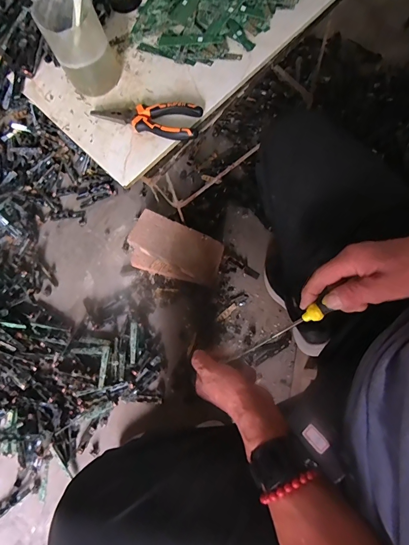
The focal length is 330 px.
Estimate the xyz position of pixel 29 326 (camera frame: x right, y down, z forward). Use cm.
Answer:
(-43.5, 13.5, 82.1)

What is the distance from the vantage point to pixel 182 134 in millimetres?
440

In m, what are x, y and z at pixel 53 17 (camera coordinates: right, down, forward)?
(-0.195, -0.330, 0.427)

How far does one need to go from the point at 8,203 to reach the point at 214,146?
58.9cm

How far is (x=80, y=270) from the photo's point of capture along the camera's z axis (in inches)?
34.56

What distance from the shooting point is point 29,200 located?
0.917 m

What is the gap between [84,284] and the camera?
0.862 metres

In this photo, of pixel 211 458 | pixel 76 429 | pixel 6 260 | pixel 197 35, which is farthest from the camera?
pixel 6 260

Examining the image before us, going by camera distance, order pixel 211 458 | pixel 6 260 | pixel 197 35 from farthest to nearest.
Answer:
pixel 6 260 → pixel 197 35 → pixel 211 458

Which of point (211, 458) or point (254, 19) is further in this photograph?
point (254, 19)

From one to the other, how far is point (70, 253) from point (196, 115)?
584 millimetres

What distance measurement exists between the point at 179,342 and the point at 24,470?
1.449 ft

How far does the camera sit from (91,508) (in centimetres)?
30.1

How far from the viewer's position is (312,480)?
0.305 meters

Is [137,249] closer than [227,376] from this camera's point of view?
No

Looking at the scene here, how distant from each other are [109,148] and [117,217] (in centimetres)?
45.7

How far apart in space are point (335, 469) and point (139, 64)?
0.572m

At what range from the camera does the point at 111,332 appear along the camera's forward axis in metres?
0.817

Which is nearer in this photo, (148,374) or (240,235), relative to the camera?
(148,374)

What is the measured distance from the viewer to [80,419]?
2.476ft

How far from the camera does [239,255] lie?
2.824 feet

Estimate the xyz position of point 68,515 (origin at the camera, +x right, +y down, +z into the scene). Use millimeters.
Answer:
(-128, 228, 309)

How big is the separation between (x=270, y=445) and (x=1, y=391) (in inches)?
28.38
